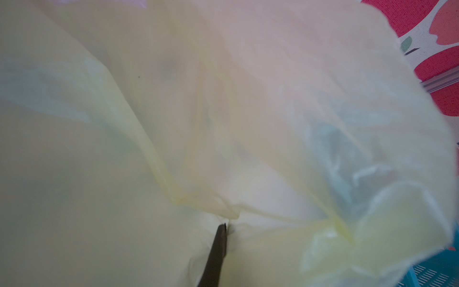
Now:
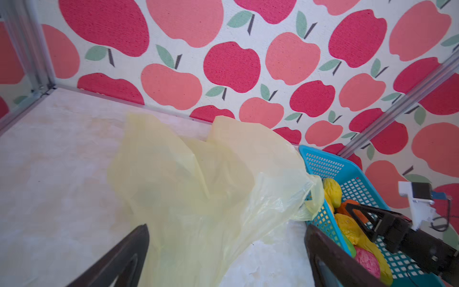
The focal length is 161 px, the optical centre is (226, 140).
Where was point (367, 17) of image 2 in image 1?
out of view
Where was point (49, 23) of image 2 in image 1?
out of view
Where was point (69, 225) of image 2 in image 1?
out of view
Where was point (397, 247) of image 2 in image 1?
out of view
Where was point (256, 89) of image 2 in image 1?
out of view
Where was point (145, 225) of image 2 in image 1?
moved
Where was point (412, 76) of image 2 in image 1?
out of view
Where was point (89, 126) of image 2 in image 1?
out of view
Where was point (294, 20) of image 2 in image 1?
out of view
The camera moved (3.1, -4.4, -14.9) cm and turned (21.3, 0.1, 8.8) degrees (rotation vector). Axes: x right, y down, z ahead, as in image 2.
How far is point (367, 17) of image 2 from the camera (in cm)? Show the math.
Match in image 1: out of view, so can't triangulate
Depth by eye ≈ 46.6 cm
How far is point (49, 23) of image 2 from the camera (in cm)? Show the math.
Match in image 1: out of view, so can't triangulate
Depth by eye ≈ 38.2 cm
